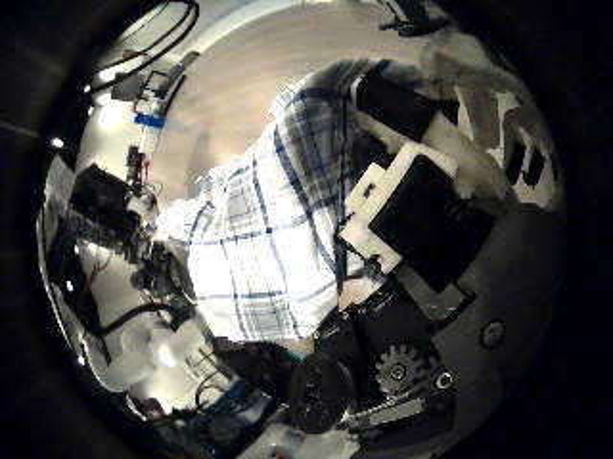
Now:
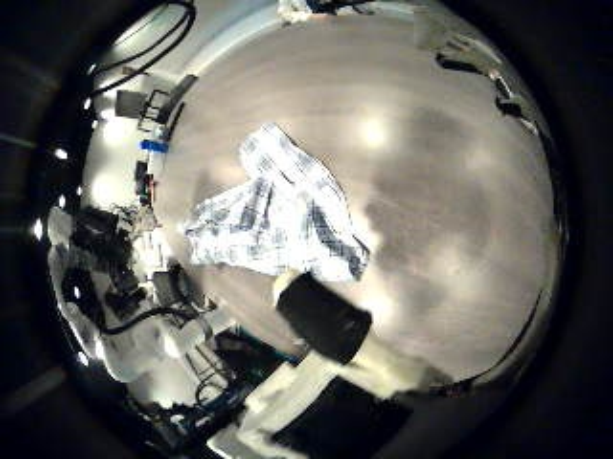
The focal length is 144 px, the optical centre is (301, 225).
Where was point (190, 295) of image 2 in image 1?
[183, 285]
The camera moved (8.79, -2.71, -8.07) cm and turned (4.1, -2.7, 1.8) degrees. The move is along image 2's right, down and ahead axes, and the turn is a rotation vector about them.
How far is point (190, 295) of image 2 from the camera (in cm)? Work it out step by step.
Match in image 1: (183, 285)
Lens distortion: too large to triangulate
Depth ~ 130.1 cm
